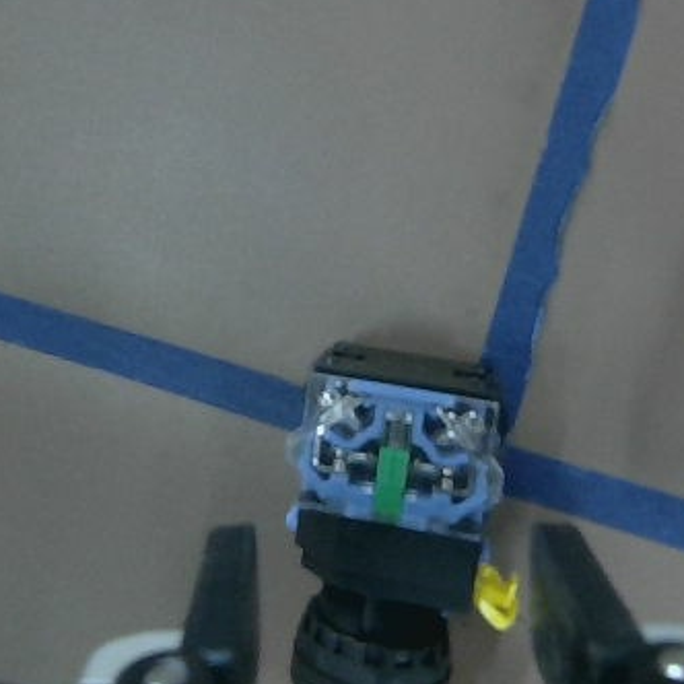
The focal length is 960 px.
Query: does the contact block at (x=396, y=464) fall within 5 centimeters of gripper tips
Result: Yep
